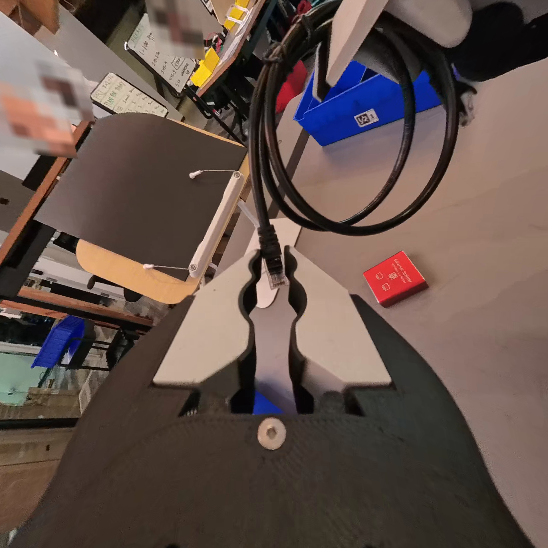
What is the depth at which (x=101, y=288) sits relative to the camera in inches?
130.26

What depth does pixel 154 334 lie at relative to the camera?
3.04 inches

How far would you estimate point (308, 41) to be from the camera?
0.111 m

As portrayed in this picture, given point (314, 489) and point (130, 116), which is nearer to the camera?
point (314, 489)

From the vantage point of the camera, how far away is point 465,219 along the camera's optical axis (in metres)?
0.307

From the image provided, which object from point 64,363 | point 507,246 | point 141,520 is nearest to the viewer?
point 141,520

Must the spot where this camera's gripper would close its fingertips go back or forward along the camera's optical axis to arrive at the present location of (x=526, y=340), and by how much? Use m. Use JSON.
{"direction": "forward", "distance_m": 0.078}

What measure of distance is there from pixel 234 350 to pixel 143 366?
0.026 meters

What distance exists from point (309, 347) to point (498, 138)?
44.2cm

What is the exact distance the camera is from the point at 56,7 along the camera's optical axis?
4365 mm

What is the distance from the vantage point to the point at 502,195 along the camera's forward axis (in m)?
0.290

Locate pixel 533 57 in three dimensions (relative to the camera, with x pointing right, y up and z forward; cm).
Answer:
(15.2, 12.7, 13.4)

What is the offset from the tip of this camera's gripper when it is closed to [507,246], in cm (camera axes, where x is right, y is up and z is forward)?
(27.2, 1.7, 11.6)

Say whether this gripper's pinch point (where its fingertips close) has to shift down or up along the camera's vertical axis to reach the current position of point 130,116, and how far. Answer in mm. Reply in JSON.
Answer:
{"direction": "up", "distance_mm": 317}

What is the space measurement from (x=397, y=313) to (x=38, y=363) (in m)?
2.065

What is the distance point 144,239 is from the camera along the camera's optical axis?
421 mm

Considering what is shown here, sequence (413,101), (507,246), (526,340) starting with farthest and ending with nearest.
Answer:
(507,246) → (526,340) → (413,101)

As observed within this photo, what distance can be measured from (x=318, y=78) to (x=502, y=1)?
0.102 m

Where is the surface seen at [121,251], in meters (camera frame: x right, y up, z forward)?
(-0.276, 0.040, 0.416)

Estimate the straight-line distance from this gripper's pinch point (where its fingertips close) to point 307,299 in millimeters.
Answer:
67

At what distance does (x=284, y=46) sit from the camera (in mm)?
107

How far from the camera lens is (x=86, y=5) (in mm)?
4787

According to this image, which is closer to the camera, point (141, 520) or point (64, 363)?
point (141, 520)

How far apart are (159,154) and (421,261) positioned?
1.653 feet

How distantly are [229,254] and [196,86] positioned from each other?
102.31 inches

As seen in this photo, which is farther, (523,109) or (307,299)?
(523,109)

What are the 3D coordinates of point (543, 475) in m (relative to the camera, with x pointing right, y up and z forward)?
(0.227, -0.170, 0.194)
